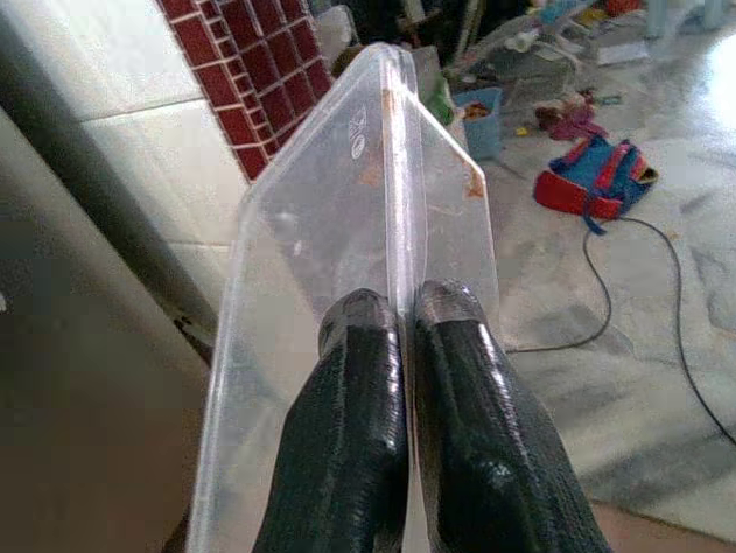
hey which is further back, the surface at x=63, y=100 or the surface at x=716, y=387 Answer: surface at x=716, y=387
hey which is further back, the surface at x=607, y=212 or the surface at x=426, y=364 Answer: surface at x=607, y=212
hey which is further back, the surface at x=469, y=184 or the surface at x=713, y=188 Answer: surface at x=713, y=188
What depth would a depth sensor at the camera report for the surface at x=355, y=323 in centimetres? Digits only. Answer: 7.8
